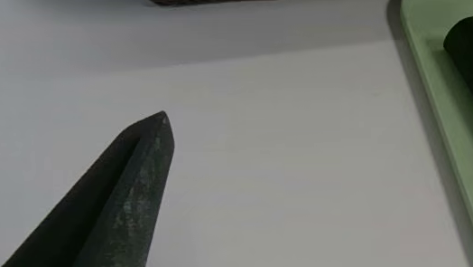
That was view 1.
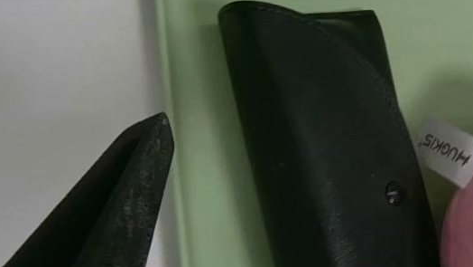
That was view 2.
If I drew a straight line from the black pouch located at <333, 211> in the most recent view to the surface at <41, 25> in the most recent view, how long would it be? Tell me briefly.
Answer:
Best guess: 0.14 m.
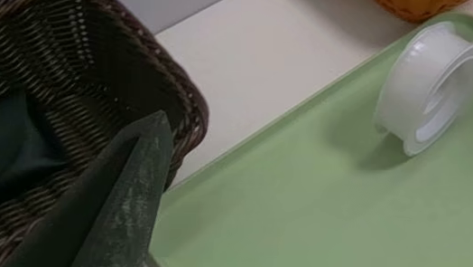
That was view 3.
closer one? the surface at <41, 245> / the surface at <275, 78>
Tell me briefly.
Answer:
Going with the surface at <41, 245>.
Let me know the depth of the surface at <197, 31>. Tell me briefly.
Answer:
Maybe 0.60 m.
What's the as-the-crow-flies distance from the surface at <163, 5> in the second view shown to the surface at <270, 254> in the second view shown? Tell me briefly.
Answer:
~0.11 m
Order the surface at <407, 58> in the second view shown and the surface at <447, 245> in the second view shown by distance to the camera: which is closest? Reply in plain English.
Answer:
The surface at <447, 245> in the second view shown, by the look of it.
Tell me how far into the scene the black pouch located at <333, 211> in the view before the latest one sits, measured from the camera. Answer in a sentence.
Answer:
The black pouch located at <333, 211> in the view before the latest one sits about 0.22 m away.
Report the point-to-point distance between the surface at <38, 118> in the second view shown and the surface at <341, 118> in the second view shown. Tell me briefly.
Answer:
roughly 0.12 m
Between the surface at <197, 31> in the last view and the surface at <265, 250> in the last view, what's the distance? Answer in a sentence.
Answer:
It's about 0.25 m.
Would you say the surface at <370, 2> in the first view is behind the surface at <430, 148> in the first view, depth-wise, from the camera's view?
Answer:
yes
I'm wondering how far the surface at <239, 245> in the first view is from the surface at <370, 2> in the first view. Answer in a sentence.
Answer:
The distance is about 0.21 m.
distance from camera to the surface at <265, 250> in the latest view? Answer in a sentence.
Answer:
It's roughly 0.45 m from the lens.
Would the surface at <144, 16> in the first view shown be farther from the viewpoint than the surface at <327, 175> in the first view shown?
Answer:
yes
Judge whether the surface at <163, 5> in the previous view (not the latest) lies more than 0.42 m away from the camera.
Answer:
no
